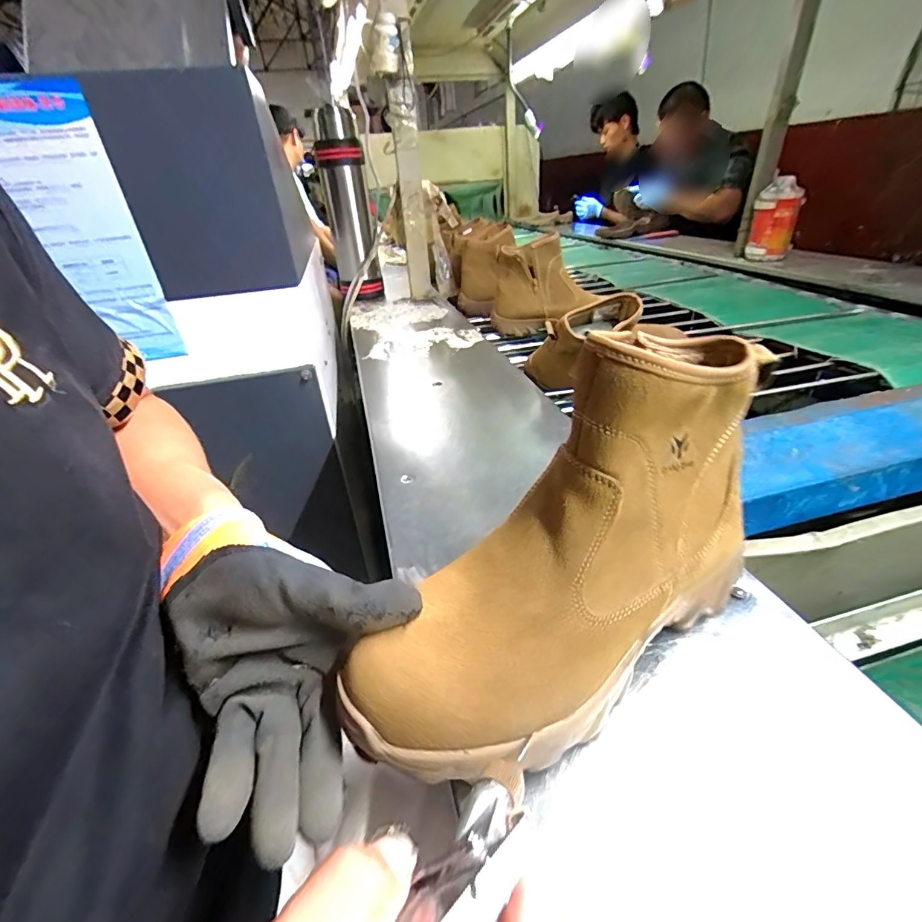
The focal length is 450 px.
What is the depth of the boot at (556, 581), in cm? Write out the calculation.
Opposite edges: (751, 341), (423, 779)
True size ≈ 27.3 cm
Apparent size = √((751 − 423)² + (779 − 341)²) = 547 px
Distance from the camera = focal length × true size / apparent size = 450 × 27.3 / 547 = 22.5 cm
